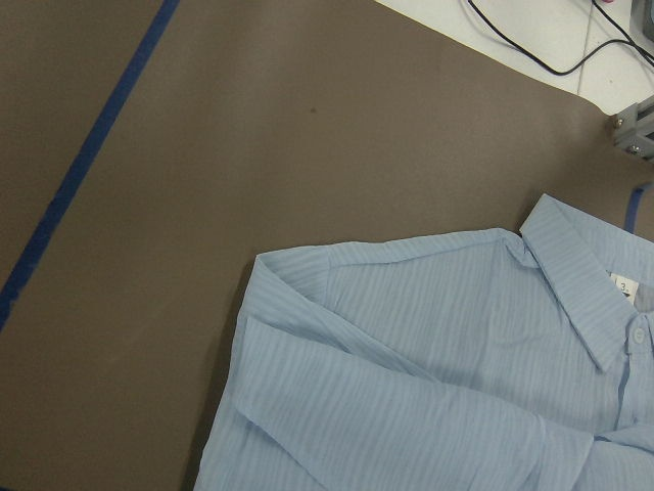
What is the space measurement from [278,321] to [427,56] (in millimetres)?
244

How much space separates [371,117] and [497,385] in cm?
21.2

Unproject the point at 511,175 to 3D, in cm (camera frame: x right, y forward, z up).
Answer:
(14.5, 37.5, 5.7)

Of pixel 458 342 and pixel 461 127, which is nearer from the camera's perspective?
pixel 458 342

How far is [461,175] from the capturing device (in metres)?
0.363

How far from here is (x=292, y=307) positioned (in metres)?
0.302

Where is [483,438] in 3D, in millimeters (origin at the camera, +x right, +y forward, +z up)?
(104, 315, -126)

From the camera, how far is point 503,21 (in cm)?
55.9

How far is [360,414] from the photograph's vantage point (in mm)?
298

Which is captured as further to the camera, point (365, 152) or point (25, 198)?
point (365, 152)

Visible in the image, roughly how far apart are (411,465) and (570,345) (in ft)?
0.499

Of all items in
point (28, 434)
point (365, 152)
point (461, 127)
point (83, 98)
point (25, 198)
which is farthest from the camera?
point (461, 127)

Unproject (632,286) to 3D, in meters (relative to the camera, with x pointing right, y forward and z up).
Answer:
(0.243, 0.378, -0.031)

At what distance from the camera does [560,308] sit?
35.6 centimetres

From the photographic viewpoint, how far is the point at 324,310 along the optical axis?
0.307m

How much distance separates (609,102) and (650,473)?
422mm

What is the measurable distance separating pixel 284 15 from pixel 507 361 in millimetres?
300

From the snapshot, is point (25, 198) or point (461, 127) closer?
point (25, 198)

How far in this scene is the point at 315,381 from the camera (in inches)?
11.61

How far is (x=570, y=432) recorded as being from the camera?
0.333 meters

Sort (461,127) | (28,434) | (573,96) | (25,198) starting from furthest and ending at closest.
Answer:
(573,96) > (461,127) > (25,198) > (28,434)

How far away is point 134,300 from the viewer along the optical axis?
280 mm

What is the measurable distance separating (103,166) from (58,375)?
0.415 ft
